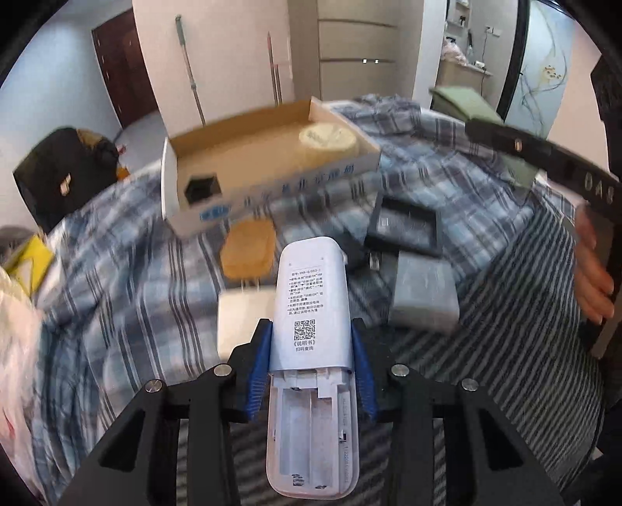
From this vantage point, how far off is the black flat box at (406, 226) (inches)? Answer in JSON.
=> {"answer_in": 8.8}
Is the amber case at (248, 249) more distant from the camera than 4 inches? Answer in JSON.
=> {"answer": true}
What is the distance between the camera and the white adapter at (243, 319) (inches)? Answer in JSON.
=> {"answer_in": 6.2}
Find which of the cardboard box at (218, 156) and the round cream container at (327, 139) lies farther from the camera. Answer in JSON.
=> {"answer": "cardboard box"}
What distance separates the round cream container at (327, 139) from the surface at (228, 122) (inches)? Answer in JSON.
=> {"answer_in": 6.8}
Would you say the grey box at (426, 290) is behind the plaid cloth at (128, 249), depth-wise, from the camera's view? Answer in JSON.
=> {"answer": false}
